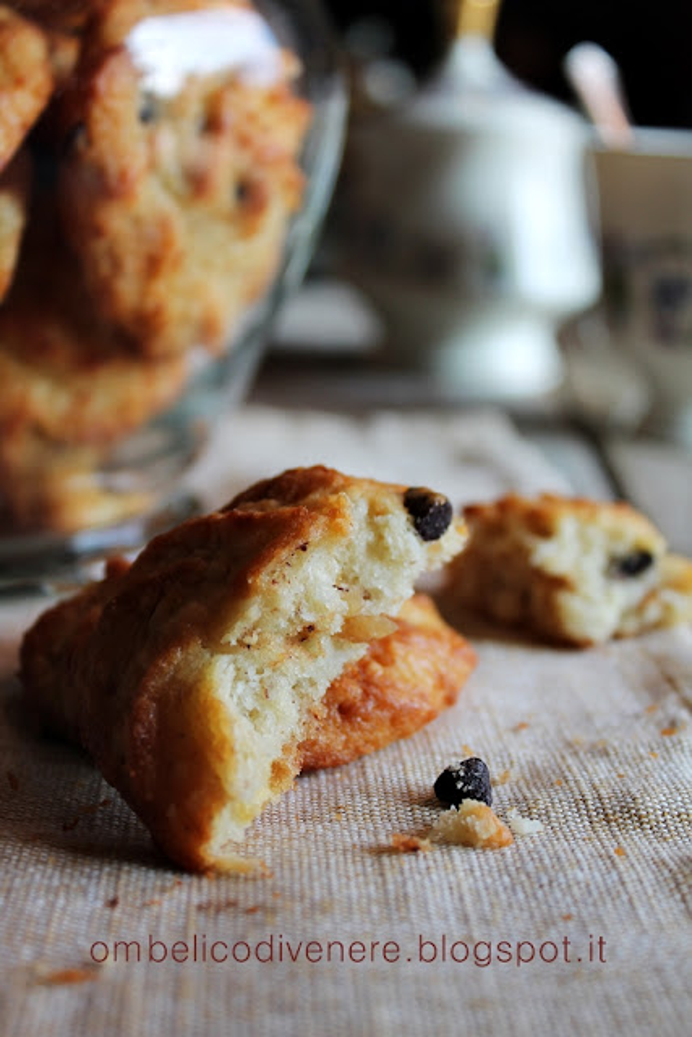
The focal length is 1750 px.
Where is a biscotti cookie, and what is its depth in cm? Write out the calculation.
Position in the image: (229, 645)
Edges: (99, 765), (420, 490)
Size in the image = √((420 - 99)² + (765 - 490)²) = 423 px
True size ≈ 5.3 cm
Distance = focal length · true size / size in the image = 1750 · 5.3 / 423 = 21.9 cm
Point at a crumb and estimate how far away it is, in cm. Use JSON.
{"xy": [472, 827], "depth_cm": 21.4}
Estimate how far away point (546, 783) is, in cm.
23.0
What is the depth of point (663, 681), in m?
0.263
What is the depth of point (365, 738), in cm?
23.2
